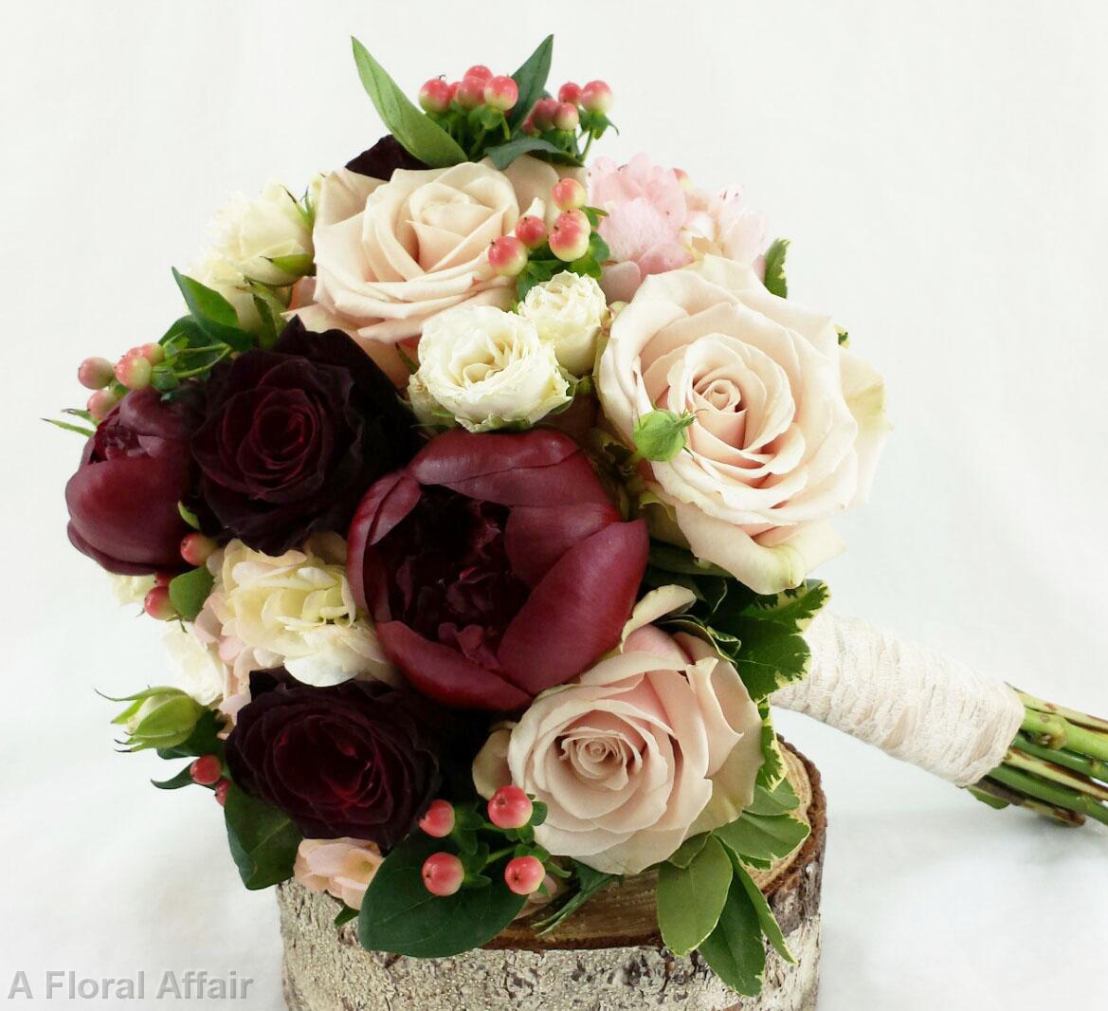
What's the depth to the hypericum berry cluster at [478, 851]? I need it in centimeters. Use a full sentence.
The depth of the hypericum berry cluster at [478, 851] is 52.5 centimetres.
How wide is the green leaf at [428, 912], for grasping purposes? I need it in centimeters. Use a full sentence.
To fit around the green leaf at [428, 912], the fingers should spread 3.3 centimetres.
What width must the gripper clear to close on the hypericum berry cluster at [478, 851]? I need it in centimeters. Use a full sentence.
In reality, the hypericum berry cluster at [478, 851] is 3.1 centimetres wide.
need width of the white spray rose at [485, 370]
I need it in centimeters. Use a full sentence.
The white spray rose at [485, 370] measures 4.0 centimetres across.
Would you say the cream colored rose at [745, 419] is wider than 7 centimetres?
Yes
